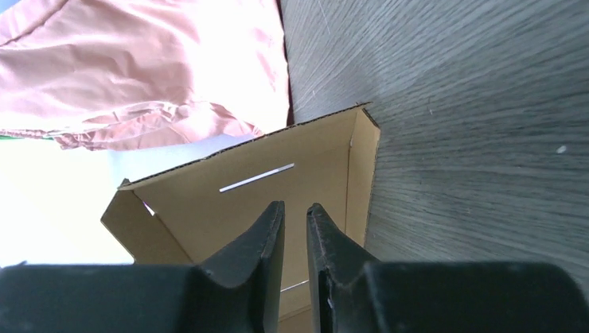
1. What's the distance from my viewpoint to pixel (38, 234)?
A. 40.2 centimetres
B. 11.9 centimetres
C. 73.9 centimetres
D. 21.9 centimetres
C
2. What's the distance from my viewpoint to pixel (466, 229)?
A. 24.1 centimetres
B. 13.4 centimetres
B
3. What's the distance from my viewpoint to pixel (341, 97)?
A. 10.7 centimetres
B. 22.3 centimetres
B
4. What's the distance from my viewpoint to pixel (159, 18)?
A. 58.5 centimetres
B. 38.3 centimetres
B
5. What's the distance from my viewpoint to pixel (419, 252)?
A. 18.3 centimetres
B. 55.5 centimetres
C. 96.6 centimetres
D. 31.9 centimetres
A
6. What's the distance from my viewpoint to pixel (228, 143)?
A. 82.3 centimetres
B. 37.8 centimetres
A
